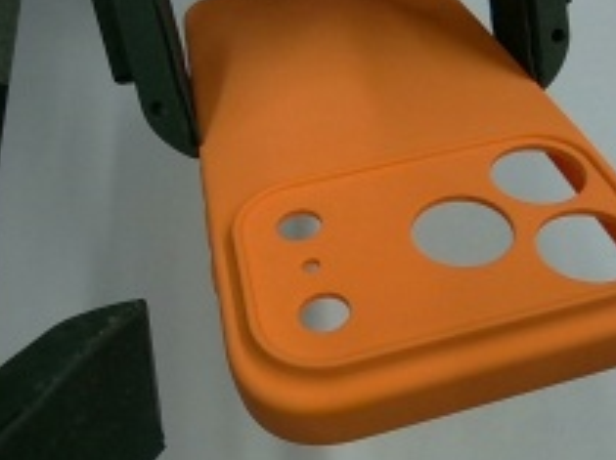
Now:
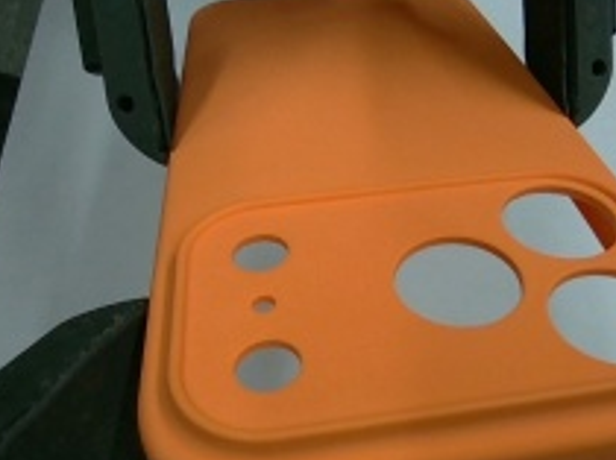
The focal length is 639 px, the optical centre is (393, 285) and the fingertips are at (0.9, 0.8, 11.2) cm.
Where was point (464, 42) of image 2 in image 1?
[438, 19]
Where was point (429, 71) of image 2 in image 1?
[412, 50]
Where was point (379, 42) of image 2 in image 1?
[364, 27]
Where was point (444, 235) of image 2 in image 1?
[445, 195]
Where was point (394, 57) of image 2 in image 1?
[379, 39]
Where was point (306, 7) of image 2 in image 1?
out of view
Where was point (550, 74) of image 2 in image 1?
[516, 44]
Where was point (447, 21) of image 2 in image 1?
[420, 1]
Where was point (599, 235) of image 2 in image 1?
[572, 182]
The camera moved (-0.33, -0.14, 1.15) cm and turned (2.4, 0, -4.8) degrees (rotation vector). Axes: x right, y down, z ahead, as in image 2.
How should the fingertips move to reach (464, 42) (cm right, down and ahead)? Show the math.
Same point in image 1: (438, 19)
Lens distortion: small
With the camera's turn undone = (438, 19) rotated by (-2.4, 0, 4.8) degrees = (458, 54)
Disparity in y = 54 - 42 = 12 px
Pixels from centre = 54 - 285 = -231 px
Depth = (focal length * move down - pixels from centre * move ahead) / disparity = (639 * (-0.14) - (-231) * 1.15) / 12 = (-89.46 - (-265.65)) / 12 = 176.19 / 12 = 14.7 cm
Right of the camera = (x - centre x) * depth / focal length = (464 - 393) * 14.7 / 639 = 1.6 cm
Down from the camera = (y - centre y) * depth / focal length = (42 - 285) * 14.7 / 639 = -5.6 cm
Offset = (right, down, depth) - fingertips = (1.6, -5.6, 14.7) - (0.9, 0.8, 11.2) = (0.7, -6.4, 3.5) cm
Would the fingertips close on that exact spot? no
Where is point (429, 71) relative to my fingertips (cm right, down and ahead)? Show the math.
Same point in image 1: (412, 50)
Lens distortion: small
With the camera's turn undone = (412, 50) rotated by (-2.4, 0, 4.8) degrees = (430, 82)
Disparity in y = 82 - 71 = 11 px
Pixels from centre = 82 - 285 = -203 px
Depth = (focal length * move down - pixels from centre * move ahead) / disparity = (639 * (-0.14) - (-203) * 1.15) / 11 = (-89.46 - (-233.45)) / 11 = 143.99 / 11 = 13.1 cm
Right of the camera = (x - centre x) * depth / focal length = (429 - 393) * 13.1 / 639 = 0.7 cm
Down from the camera = (y - centre y) * depth / focal length = (71 - 285) * 13.1 / 639 = -4.4 cm
Offset = (right, down, depth) - fingertips = (0.7, -4.4, 13.1) - (0.9, 0.8, 11.2) = (-0.2, -5.2, 1.9) cm
Would the fingertips close on that exact spot? no
